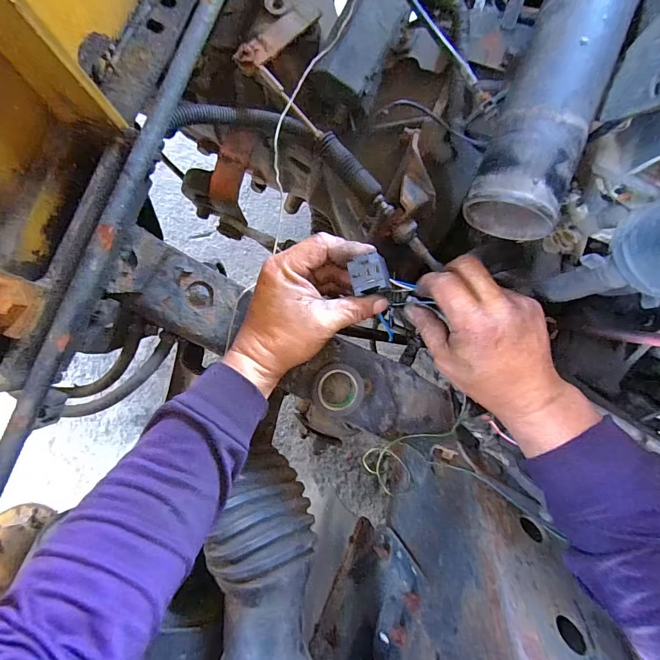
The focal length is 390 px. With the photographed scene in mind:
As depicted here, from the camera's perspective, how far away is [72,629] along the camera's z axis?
224 mm

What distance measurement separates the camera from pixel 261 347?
1.043ft

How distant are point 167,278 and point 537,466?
0.363 metres

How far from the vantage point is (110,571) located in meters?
0.242

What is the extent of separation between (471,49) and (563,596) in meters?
0.500

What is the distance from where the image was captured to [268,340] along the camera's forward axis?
317mm

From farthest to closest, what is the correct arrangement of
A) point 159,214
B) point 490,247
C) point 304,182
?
point 159,214 → point 304,182 → point 490,247

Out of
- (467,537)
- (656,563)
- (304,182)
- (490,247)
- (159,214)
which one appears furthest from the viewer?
(159,214)

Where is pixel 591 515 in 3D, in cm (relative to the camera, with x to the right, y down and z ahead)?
(18.6, 13.2, 27.5)

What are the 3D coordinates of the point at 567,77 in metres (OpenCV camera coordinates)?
(0.160, -0.170, 0.261)

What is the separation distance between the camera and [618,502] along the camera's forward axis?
0.874 ft

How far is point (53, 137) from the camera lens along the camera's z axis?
0.279 meters

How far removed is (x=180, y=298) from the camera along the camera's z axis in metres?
0.378

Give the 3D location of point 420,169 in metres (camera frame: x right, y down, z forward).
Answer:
(0.097, -0.173, 0.418)

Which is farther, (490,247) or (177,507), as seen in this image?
(490,247)

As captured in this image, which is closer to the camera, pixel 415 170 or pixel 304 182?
pixel 415 170

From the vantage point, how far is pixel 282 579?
1.143 ft

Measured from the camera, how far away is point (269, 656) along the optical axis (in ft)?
1.134

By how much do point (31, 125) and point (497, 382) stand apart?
1.225ft

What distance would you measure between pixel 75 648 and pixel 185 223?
3.119ft

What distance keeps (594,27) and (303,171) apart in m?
0.430

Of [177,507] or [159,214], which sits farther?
[159,214]

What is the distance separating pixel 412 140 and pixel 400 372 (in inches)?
9.87
